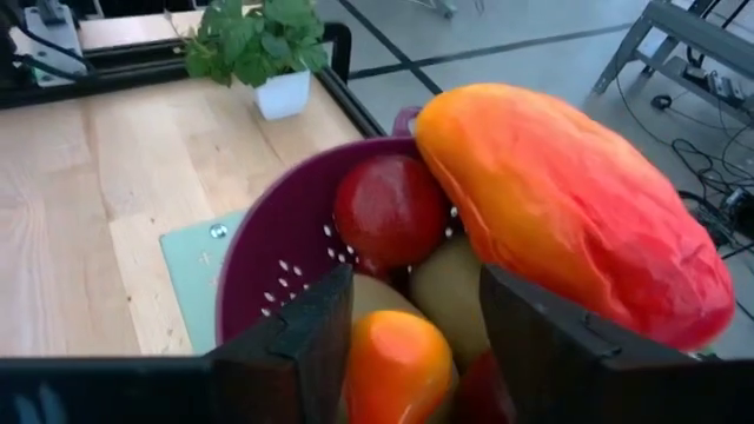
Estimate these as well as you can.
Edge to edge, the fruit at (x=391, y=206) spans 44 millimeters.
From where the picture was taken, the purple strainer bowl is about 157 millimeters away.
